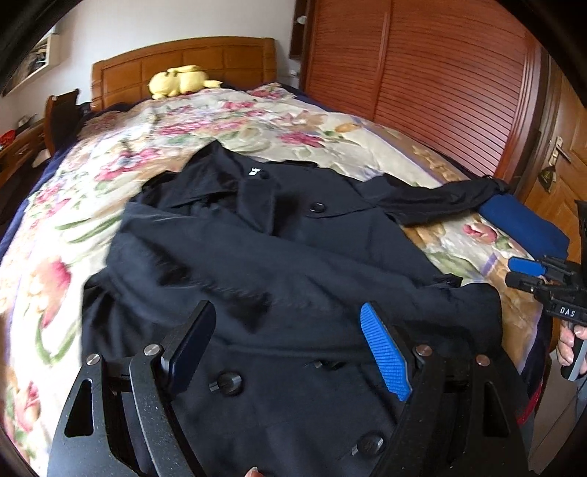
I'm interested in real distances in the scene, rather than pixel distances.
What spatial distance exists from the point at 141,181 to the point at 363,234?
0.451 m

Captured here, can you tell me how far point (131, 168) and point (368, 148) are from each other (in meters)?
0.646

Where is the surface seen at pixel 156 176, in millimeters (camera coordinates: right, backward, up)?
(-247, -359, 131)

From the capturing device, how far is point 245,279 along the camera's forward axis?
239 millimetres

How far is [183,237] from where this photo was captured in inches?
10.23

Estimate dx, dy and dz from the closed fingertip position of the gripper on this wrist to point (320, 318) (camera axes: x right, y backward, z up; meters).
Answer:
(0.030, -0.070, -0.032)

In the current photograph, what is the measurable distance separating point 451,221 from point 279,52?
6.075ft

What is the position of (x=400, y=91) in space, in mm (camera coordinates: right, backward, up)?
(484, -713, 668)

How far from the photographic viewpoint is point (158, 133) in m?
0.657

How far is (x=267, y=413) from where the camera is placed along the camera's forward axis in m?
0.140

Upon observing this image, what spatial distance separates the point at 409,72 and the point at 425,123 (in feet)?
0.799

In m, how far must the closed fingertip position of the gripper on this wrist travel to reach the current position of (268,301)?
0.093

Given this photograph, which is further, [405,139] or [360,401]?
[405,139]

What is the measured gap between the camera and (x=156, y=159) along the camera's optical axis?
48.3 centimetres

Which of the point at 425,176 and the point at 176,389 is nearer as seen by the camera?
the point at 176,389

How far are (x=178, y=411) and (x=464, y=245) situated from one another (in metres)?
0.489

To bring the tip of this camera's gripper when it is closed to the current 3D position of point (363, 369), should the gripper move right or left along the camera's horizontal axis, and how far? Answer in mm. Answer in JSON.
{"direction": "right", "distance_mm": 67}

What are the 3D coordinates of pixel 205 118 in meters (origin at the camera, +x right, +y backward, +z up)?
(-0.343, -0.789, 0.534)

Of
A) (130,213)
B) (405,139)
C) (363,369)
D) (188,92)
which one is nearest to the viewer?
(363,369)

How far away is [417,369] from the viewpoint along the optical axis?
61 mm

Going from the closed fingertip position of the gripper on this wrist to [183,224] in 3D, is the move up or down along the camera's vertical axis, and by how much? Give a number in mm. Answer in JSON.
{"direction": "up", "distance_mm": 64}

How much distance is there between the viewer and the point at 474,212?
0.392 meters

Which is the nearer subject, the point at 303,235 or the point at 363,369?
the point at 363,369

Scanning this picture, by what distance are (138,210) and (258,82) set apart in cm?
163.7

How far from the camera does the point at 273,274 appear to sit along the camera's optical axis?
0.807 feet

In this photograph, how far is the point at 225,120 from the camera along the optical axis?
2.464ft

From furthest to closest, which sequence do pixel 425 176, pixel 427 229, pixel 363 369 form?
pixel 425 176
pixel 427 229
pixel 363 369
